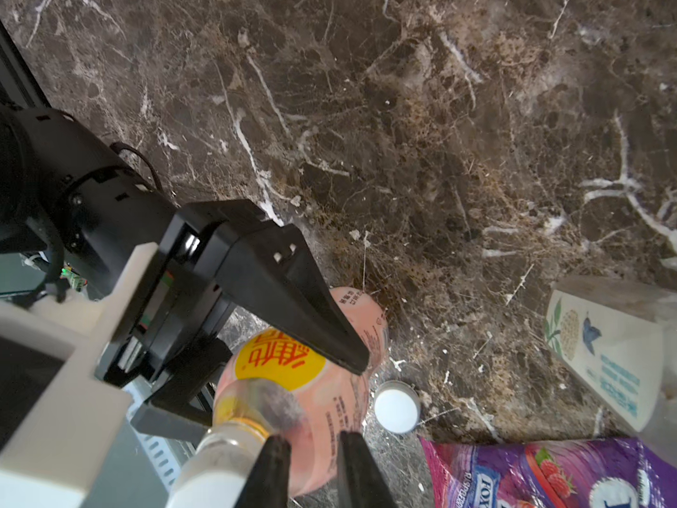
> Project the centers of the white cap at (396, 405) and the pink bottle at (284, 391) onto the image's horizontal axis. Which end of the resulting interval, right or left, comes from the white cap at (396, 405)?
right
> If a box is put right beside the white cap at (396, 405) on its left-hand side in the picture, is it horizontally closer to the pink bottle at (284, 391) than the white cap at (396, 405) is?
yes
